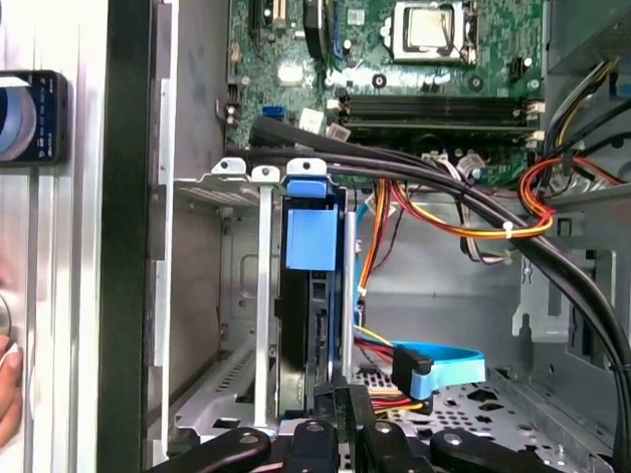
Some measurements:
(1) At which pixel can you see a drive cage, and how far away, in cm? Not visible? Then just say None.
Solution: column 221, row 288, 32.8 cm
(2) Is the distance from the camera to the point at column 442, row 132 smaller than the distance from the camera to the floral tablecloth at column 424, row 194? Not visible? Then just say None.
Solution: None
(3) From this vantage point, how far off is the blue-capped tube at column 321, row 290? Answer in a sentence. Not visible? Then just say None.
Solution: None
